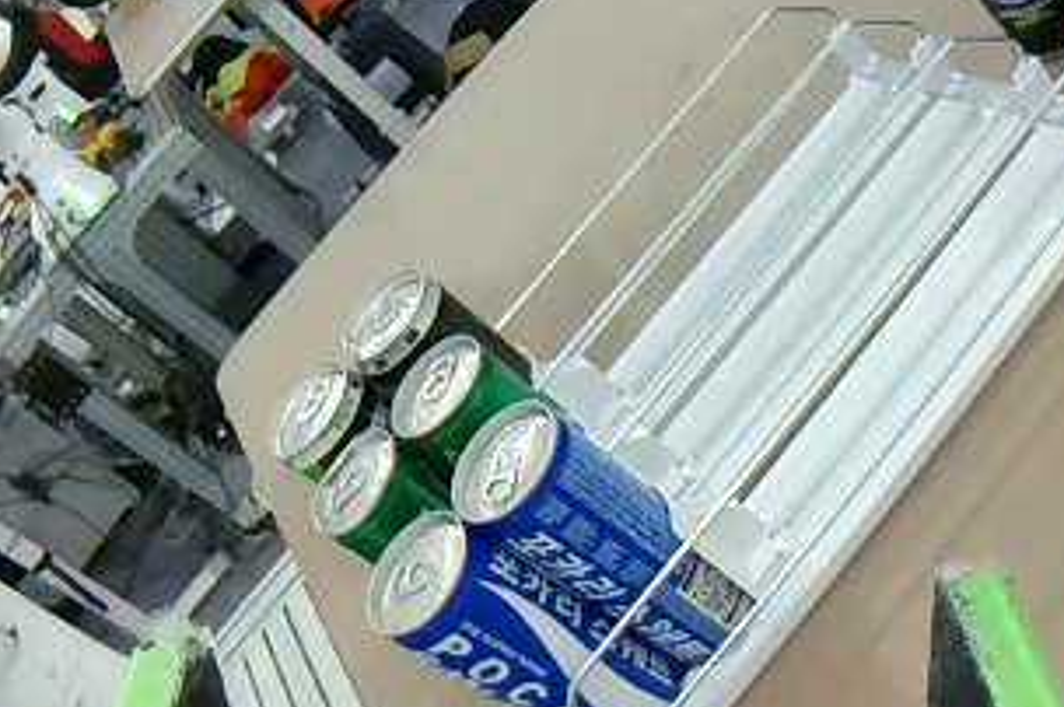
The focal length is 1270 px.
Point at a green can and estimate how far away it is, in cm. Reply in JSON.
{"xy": [463, 383], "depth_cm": 51.4}
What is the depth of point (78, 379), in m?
2.70
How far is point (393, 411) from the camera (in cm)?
53.2
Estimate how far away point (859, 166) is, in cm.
66.7
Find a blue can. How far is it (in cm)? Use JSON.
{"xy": [453, 600], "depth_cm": 43.7}
